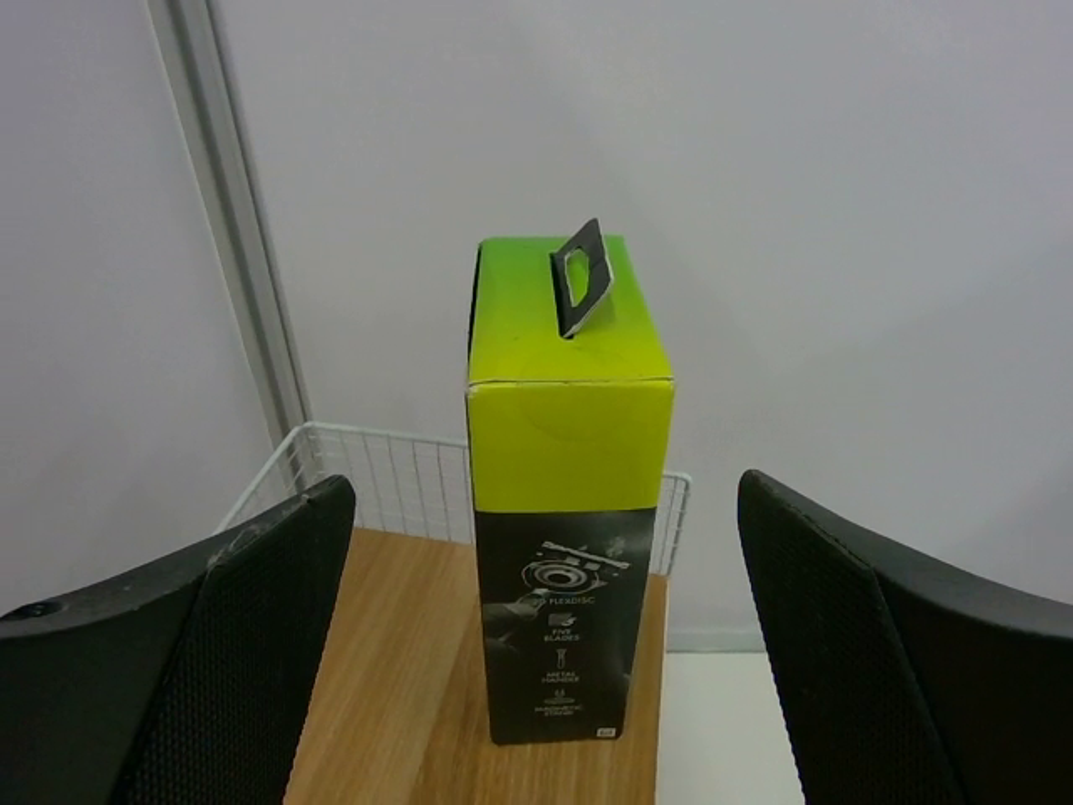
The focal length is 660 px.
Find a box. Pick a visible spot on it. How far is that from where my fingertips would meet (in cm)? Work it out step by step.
Where the fingertips would meet: at (538, 487), depth ≈ 14.9 cm
Box: at (572, 384), depth ≈ 16.5 cm
Ahead = object depth − fingertip depth = 16.5 − 14.9 = 1.6 cm
Right of the fingertips ≈ 0.8 cm
Down from the fingertips ≈ -2.4 cm
Straight-line distance = √(ahead² + right² + down²) = √(1.6² + 0.8² + (-2.4)²) = 3.0 cm
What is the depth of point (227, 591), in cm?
9.1
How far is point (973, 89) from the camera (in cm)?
44.4
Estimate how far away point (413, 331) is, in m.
0.546
